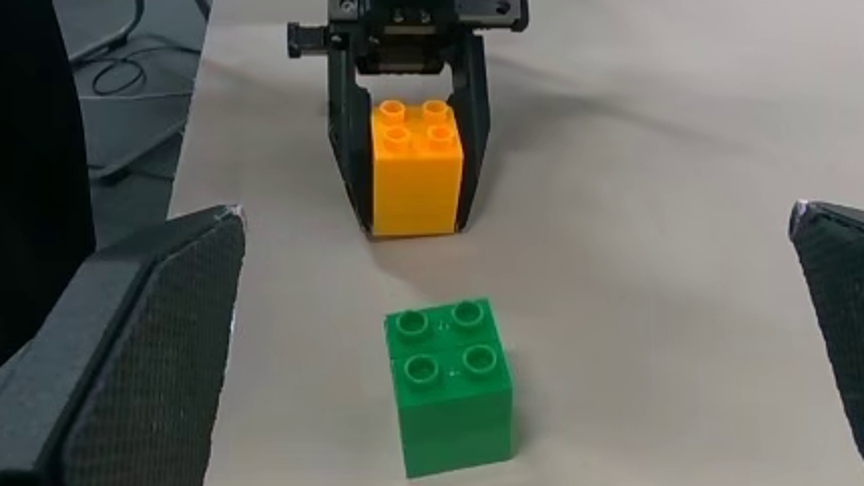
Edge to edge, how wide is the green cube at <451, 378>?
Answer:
roughly 2.9 cm
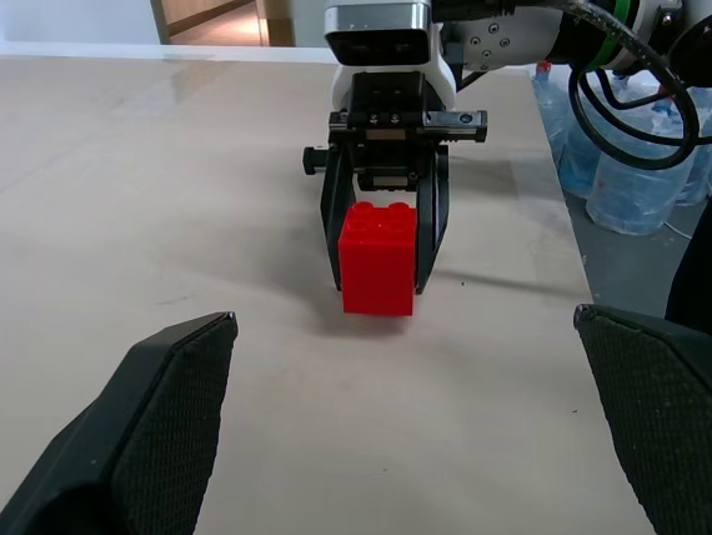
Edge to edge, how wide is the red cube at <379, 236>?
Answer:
roughly 3.1 cm
